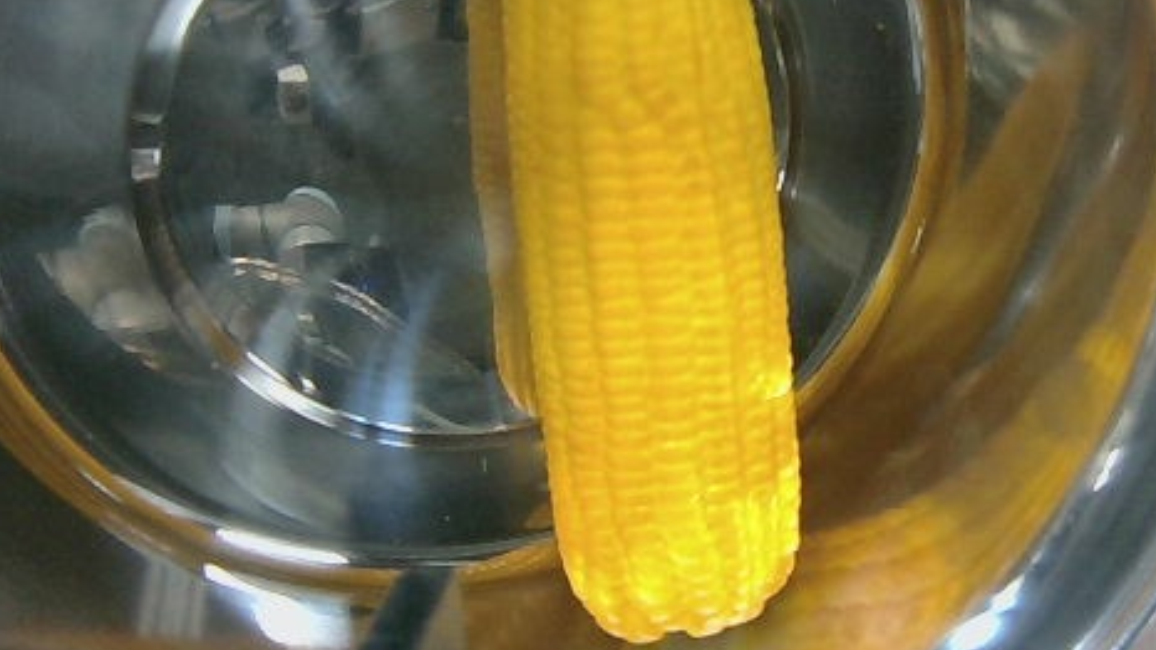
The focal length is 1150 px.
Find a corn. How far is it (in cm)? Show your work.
Location: (643, 179)
Edge pixels: (509, 152), (769, 131)
Size in pixels = √((769 - 509)² + (152 - 131)²) = 261 px
True size ≈ 4.6 cm
Distance = focal length × true size / size in pixels = 1150 × 4.6 / 261 = 20.3 cm
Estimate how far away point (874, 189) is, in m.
0.250
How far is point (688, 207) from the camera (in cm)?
19.5
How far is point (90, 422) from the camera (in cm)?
21.9
